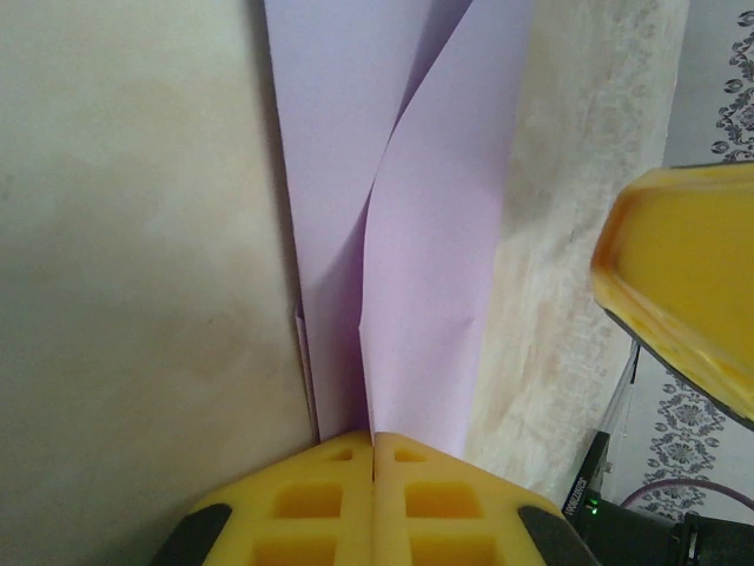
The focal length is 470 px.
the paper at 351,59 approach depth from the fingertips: 0.014 m
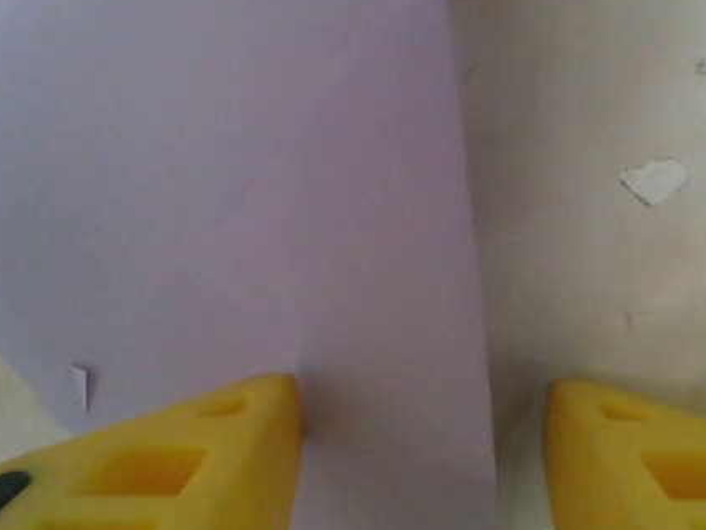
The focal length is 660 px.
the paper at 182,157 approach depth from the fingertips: 0.028 m
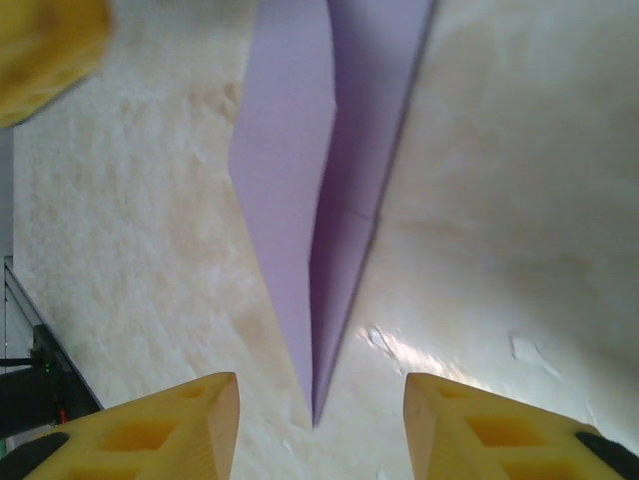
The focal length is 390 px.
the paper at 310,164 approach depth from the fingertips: 0.096 m
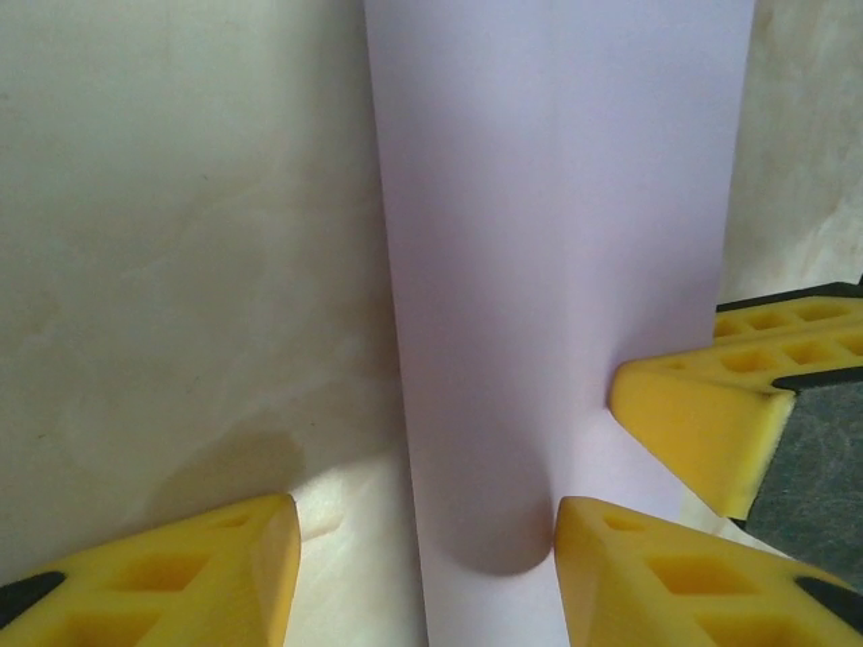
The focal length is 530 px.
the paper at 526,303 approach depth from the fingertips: 0.013 m
